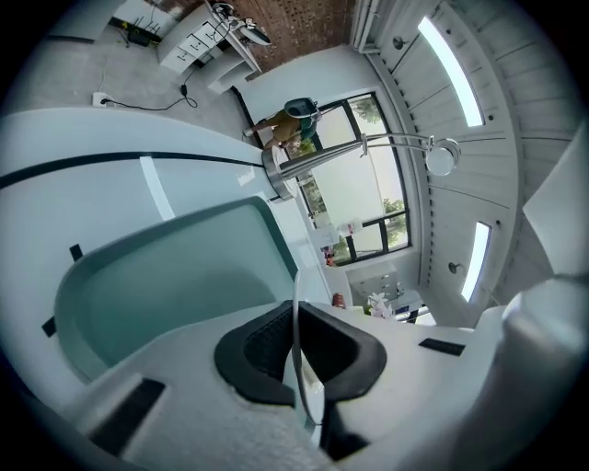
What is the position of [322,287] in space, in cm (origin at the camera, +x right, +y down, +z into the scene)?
(9.9, 19.2, 46.6)

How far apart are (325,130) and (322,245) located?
2330 mm

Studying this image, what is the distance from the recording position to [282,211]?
0.324 meters

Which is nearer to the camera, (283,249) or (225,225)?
(225,225)

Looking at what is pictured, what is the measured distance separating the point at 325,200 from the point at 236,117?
2.330 meters

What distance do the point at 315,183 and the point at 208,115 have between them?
87.44 inches

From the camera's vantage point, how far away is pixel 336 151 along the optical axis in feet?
0.980

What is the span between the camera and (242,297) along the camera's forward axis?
0.129m

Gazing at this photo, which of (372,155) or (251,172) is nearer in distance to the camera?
(251,172)

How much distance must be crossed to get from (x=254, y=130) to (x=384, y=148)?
2.533 m

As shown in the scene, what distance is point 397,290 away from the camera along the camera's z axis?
2626 millimetres

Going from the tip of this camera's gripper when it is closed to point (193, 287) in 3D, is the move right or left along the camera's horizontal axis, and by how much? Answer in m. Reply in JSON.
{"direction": "left", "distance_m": 0.083}

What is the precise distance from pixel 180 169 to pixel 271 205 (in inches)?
7.02

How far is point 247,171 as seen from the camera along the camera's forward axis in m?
0.217

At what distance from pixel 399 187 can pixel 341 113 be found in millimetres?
1970

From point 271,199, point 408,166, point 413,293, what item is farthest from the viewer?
point 413,293

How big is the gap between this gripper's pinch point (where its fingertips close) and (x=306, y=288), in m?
0.226

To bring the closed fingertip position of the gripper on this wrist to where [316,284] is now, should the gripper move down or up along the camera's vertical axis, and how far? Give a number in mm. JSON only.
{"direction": "down", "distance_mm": 104}

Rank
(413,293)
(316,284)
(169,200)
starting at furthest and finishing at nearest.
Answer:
(413,293) → (316,284) → (169,200)

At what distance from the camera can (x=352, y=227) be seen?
96.53 inches

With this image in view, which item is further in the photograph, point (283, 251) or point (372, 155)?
point (372, 155)

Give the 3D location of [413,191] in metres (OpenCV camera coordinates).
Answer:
(2.416, -0.843, 2.244)

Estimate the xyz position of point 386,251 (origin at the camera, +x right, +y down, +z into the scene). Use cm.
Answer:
(228.3, 45.9, 308.2)

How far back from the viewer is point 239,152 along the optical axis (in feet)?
0.679

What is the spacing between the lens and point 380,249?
3.133 meters

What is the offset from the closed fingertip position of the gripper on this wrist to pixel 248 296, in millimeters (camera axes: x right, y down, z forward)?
(-57, 15, 28)

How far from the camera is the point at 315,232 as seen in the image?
103.87 inches
